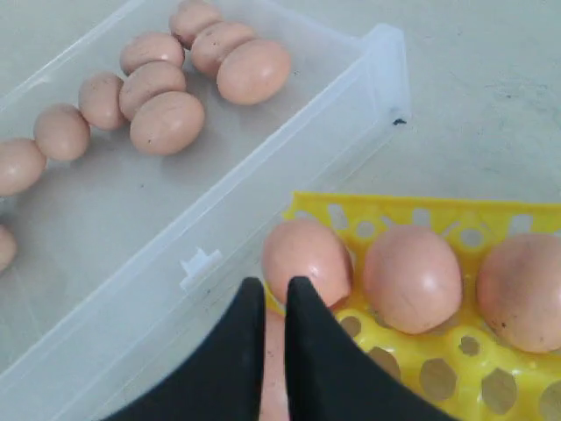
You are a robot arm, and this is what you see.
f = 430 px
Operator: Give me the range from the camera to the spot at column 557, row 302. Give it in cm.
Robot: Along the camera's viewing axis, the spot at column 557, row 302 is 15.6 cm out.
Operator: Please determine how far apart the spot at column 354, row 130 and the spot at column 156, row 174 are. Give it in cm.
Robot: The estimated distance from the spot at column 156, row 174 to the spot at column 354, row 130 is 16.1 cm.
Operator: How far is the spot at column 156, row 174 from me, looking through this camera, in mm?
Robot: From the lens, the spot at column 156, row 174 is about 344 mm away.
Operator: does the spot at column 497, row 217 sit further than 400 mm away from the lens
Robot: no
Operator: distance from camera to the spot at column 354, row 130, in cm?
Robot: The camera is separated from the spot at column 354, row 130 by 28.3 cm.
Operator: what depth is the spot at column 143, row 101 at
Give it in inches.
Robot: From the viewpoint of this photo, the spot at column 143, row 101 is 13.0 in away.
